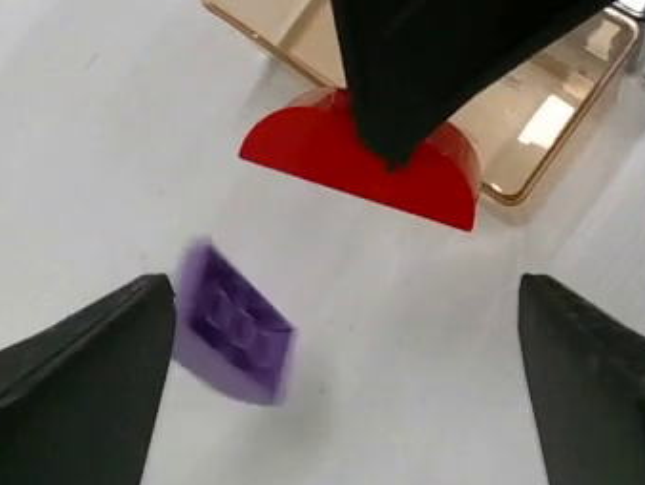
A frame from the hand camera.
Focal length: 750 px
Query: Distance from camera: which is greater, the point at (x=298, y=319) or the point at (x=138, y=442)?
Result: The point at (x=298, y=319).
Query: Depth reading at the point at (x=367, y=293)?
Result: 0.332 meters.
Query: Could you work out the distance between the point at (x=386, y=220) and the point at (x=298, y=319)?
Result: 0.060 meters.
Query: Is the separation between the point at (x=499, y=346) and the camera under 0.21 meters? Yes or no?
Result: No.
